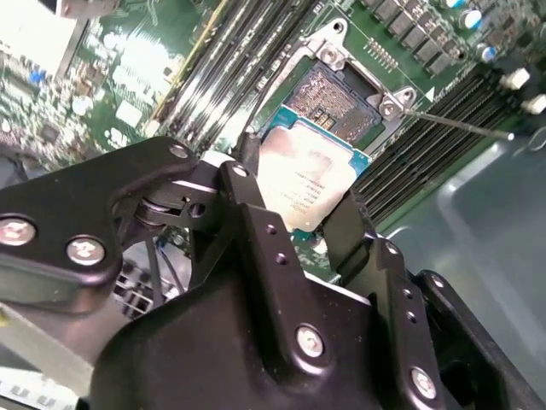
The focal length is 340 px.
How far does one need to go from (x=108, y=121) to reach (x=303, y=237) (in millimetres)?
144

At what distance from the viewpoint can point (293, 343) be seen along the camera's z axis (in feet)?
0.20

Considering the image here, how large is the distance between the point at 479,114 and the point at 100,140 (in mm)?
235

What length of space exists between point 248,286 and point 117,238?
0.098 ft

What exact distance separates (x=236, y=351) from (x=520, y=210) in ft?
0.57

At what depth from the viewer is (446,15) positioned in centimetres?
17.3

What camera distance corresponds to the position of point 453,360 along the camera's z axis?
0.10 m

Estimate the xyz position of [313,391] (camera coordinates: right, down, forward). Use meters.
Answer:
(0.008, 0.035, 0.062)

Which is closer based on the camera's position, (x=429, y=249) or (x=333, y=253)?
(x=333, y=253)

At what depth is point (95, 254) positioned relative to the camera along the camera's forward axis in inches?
2.49

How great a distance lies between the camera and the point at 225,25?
17.7 cm

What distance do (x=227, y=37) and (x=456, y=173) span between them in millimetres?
166

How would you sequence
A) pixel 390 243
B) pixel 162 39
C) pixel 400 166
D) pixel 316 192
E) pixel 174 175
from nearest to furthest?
pixel 174 175, pixel 390 243, pixel 316 192, pixel 162 39, pixel 400 166

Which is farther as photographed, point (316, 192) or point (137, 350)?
point (316, 192)

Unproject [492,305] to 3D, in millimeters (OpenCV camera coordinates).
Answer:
(102, 48, 155)

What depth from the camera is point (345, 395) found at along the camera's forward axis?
65 mm

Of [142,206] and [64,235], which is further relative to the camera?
[142,206]

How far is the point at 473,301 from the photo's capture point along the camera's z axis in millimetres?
164

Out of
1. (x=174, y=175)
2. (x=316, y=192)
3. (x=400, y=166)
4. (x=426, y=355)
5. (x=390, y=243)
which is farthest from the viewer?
(x=400, y=166)

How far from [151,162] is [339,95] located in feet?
0.43

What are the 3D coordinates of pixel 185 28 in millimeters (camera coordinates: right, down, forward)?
(-47, -94, 182)

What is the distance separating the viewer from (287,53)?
0.19 m

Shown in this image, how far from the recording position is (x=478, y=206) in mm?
195
